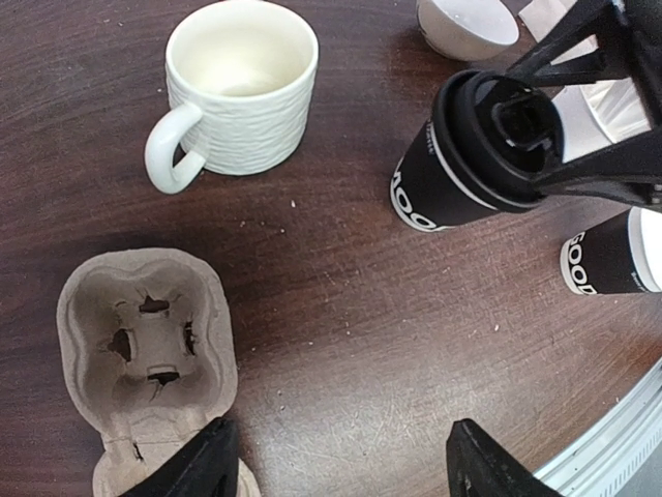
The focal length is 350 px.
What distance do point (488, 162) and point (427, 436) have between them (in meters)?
0.20

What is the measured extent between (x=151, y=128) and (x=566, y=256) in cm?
39.3

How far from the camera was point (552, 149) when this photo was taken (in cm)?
16.2

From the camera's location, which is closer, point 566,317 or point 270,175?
point 270,175

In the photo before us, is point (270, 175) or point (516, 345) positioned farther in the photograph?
point (516, 345)

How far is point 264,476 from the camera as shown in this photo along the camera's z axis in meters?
0.20

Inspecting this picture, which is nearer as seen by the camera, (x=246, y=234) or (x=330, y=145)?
(x=246, y=234)

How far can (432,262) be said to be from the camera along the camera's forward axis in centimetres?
26.9

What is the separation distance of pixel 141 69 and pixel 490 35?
331 mm

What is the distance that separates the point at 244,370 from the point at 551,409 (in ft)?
0.93

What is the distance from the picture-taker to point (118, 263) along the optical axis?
0.17 m

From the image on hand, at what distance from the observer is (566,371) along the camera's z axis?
0.29 m

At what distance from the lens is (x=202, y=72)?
0.22 metres

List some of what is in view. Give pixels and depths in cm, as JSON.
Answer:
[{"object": "cardboard cup carrier", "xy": [145, 352], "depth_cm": 19.8}]

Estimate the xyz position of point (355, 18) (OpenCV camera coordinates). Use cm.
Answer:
(1.6, -25.4, 30.9)

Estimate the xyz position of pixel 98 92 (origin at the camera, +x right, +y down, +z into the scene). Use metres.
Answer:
(-0.206, -0.141, 0.225)

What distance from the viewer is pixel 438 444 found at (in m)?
0.24

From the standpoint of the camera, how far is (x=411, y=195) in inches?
8.60
